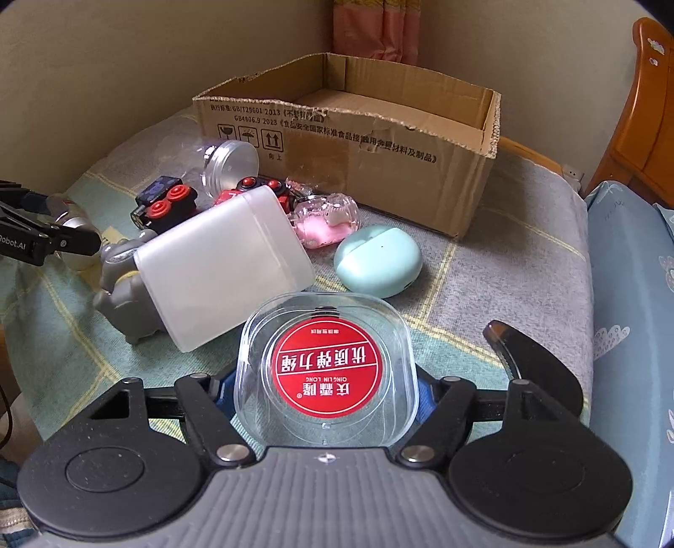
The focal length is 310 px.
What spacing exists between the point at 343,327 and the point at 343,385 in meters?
0.02

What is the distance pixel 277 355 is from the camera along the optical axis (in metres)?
0.11

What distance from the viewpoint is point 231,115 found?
0.22 m

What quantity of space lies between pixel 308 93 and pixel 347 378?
40.3cm

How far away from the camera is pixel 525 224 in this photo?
0.24m

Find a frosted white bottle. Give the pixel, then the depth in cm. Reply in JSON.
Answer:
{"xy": [222, 269], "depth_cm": 14.9}

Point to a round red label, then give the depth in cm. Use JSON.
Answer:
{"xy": [328, 375], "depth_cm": 10.3}

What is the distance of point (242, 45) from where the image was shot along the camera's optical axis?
0.48m

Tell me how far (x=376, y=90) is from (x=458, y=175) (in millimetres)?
276

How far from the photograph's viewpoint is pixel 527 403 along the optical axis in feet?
0.24

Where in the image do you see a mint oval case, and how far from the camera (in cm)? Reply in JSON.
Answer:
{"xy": [378, 261], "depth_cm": 18.3}

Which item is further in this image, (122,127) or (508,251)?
(122,127)

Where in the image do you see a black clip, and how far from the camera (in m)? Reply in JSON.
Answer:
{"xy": [530, 358], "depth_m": 0.154}

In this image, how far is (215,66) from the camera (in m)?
0.46

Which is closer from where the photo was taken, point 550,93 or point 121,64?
point 121,64

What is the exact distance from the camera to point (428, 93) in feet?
1.11

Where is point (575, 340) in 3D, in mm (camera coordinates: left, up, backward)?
(-181, -37, -172)

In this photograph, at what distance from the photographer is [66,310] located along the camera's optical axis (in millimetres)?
179

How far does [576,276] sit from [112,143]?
618 mm

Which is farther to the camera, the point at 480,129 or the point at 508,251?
the point at 480,129

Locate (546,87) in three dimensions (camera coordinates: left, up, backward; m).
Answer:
(-0.712, 0.650, -0.660)
